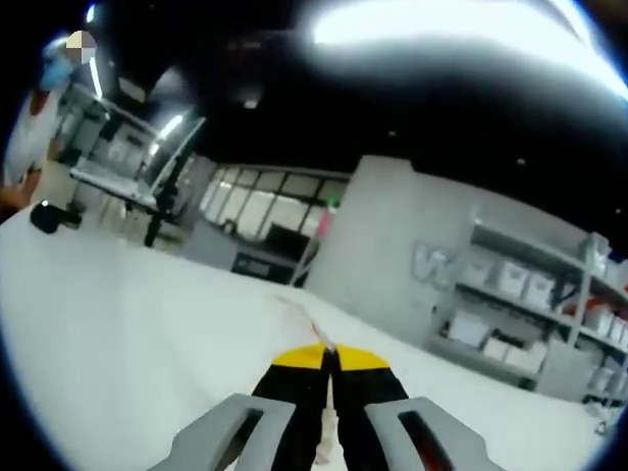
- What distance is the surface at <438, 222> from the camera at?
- 2.34 m.
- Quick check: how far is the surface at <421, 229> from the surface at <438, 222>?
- 0.25 m.
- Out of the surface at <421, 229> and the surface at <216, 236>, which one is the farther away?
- The surface at <421, 229>.
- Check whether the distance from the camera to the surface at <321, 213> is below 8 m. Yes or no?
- Yes.
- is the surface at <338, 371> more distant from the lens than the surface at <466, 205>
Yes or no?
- No.
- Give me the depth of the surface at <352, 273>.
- 2.61 m.
